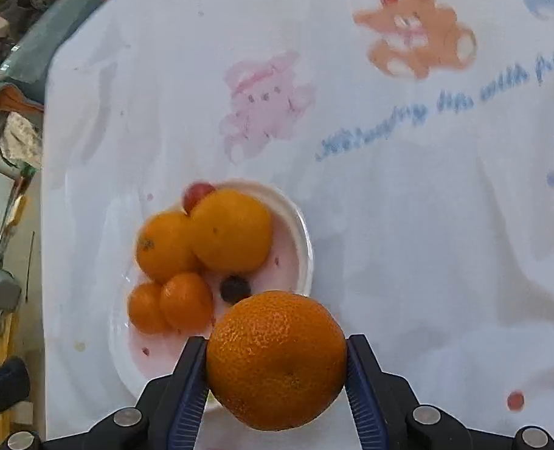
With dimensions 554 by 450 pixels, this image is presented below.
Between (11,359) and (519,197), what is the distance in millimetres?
341

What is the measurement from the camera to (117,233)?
38.6 centimetres

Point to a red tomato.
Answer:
[198, 194]

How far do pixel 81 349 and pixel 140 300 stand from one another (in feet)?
0.369

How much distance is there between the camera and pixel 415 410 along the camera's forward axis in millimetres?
75

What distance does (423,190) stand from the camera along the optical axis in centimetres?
23.6

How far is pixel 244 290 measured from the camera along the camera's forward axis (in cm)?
27.2

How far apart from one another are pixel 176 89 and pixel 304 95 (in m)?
0.200

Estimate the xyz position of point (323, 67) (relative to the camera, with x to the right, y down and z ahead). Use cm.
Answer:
(4.5, -15.4, 34.3)

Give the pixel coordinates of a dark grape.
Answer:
(235,289)

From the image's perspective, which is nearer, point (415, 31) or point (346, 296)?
point (346, 296)

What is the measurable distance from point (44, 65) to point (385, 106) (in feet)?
1.850

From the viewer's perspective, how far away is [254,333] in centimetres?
10.4

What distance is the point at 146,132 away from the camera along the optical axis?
17.48 inches

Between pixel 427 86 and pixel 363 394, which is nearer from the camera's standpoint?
pixel 363 394

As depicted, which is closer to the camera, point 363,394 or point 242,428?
point 363,394

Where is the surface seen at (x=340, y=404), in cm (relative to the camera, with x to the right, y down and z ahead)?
(3.8, 10.6, 20.3)

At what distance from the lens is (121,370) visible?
0.894ft

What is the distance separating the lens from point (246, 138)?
356mm
